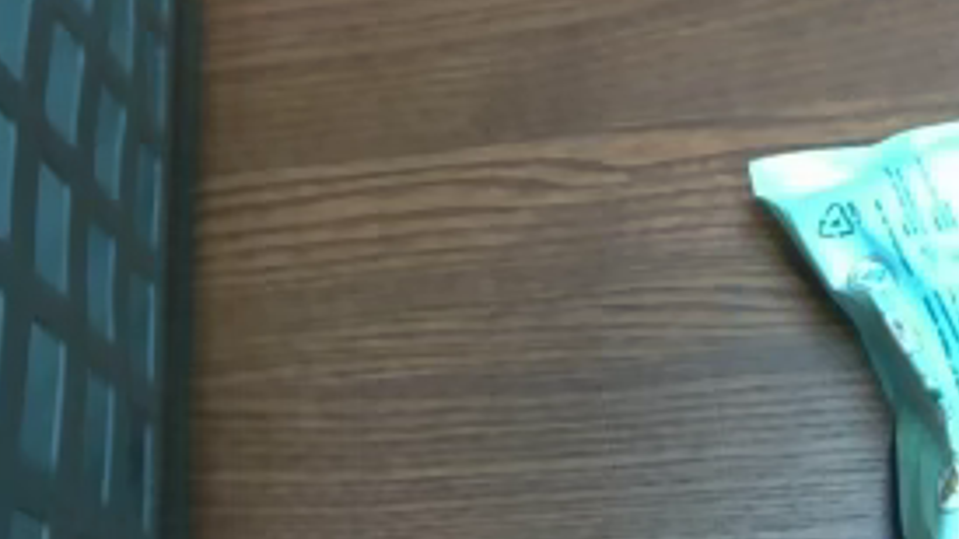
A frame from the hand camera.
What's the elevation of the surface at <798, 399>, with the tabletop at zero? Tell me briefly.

It's 0 mm up.

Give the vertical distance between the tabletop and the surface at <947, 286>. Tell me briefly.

Its height is 32 mm.

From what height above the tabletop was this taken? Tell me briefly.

The camera is at 279 mm.

